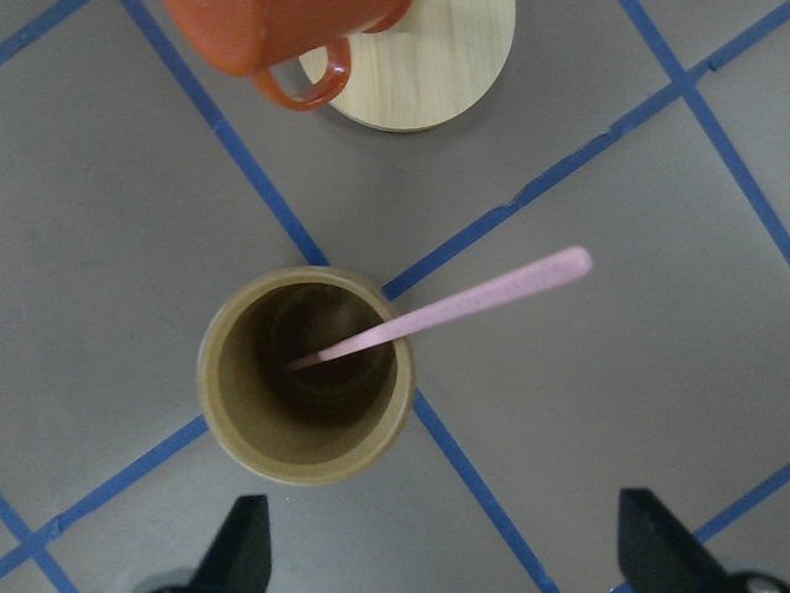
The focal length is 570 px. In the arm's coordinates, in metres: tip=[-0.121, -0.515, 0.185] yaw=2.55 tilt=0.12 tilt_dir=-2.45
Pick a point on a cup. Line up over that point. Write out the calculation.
Cup: at (259, 419)
Going straight down, the gripper lands at: (408, 392)
Offset right in the picture ≈ -0.070 m
Offset up in the picture ≈ 0.005 m, after correcting for the viewing angle (in raw pixels, the point is below the landing spot)
Picture right, in the arm's axes = (cos(yaw), sin(yaw)) = (cos(2.55), sin(2.55)) = (-0.830, 0.558)
Picture up, in the arm's axes = (-sin(yaw), cos(yaw)) = (-0.558, -0.830)
Move = offset right × picture right + offset up × picture up = -0.070 × (-0.830, 0.558) + 0.005 × (-0.558, -0.830) = (0.055, -0.043) m
Target = tip + move = (-0.121, -0.515) + (0.055, -0.043) = (-0.066, -0.558) m
Length of the move = √(0.055² + (-0.043)²) = 0.070 m
Lined up before moving (within 0.02 m)? 0.070 ≥ 0.02, so no
